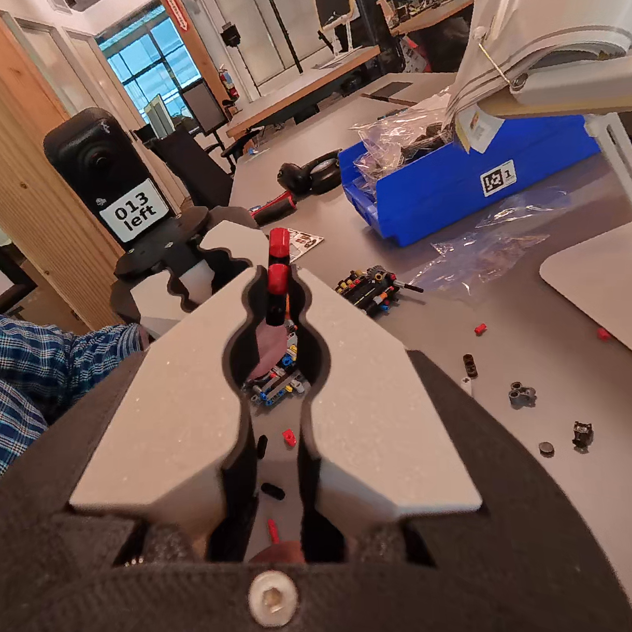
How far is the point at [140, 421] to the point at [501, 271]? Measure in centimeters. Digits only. 42
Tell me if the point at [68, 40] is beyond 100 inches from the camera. Yes
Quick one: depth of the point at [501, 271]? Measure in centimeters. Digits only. 43
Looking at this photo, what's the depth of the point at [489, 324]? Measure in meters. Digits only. 0.39
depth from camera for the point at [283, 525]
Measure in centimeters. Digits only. 31
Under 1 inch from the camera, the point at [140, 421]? No
